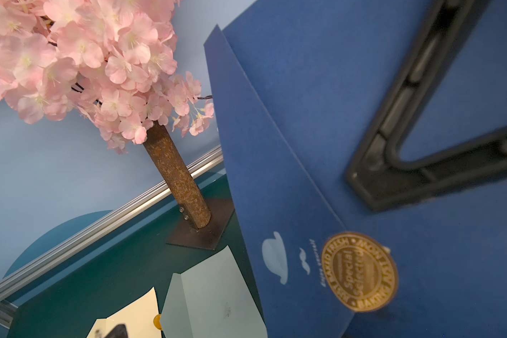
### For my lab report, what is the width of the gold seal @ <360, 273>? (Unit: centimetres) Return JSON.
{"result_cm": 2.0}

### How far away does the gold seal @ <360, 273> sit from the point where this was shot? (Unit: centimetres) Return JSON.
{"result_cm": 7.1}

